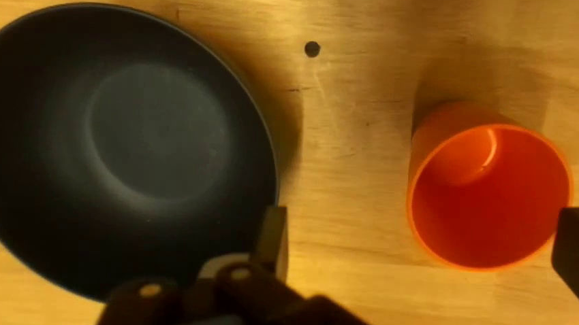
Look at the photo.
Query: Camera-to-surface at (270,215) range?
Result: 14.7 centimetres
Query: Find the orange cup. Give the pixel, then the depth in centimetres.
Result: (488,197), 28.1 centimetres
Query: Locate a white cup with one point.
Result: I don't see the white cup anywhere in the frame.
Query: Based on this photo, what's the distance between the surface at (237,226) and the surface at (308,143)?
Result: 7.0 centimetres
Query: Point to the table.
Result: (342,197)
Query: Point to a black bowl.
Result: (151,129)
